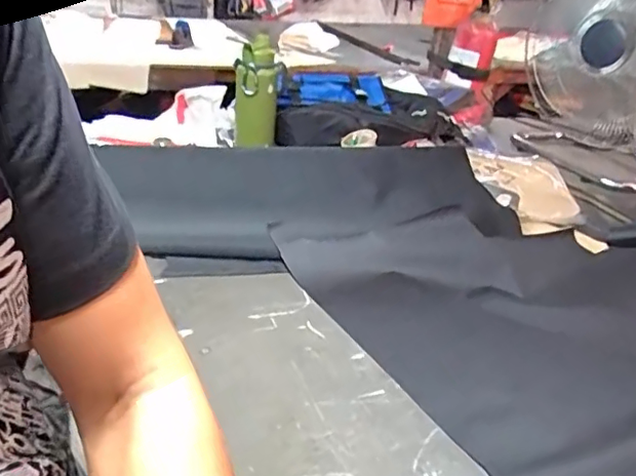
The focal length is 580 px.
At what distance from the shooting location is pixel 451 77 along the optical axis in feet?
6.703

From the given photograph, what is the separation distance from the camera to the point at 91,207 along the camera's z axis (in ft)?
0.970

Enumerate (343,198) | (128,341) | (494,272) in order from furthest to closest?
(343,198) → (494,272) → (128,341)

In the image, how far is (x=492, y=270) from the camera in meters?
1.026

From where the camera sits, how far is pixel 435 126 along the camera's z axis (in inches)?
62.08

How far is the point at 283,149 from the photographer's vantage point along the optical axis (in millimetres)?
1396

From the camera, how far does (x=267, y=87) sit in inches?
51.53

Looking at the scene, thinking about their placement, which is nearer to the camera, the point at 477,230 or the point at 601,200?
the point at 477,230

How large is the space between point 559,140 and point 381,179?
0.923 m

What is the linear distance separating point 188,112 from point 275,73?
0.898 metres

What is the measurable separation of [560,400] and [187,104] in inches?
68.04

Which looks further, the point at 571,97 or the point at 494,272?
the point at 571,97

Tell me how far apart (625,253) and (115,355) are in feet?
3.772

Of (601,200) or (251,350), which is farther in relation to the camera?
(601,200)

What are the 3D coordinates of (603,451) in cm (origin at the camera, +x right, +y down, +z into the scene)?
(36.0, 27.0, 72.9)

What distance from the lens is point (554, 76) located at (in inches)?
74.42

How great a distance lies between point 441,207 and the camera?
1.143m

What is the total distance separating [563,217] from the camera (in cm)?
129.2

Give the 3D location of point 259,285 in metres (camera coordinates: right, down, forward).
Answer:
(-0.093, 0.075, 0.910)

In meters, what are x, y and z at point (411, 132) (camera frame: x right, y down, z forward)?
(0.258, -0.289, 1.589)

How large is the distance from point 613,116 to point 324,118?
0.887 metres

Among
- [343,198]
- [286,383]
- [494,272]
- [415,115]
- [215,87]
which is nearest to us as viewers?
[286,383]

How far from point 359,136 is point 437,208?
32.0cm
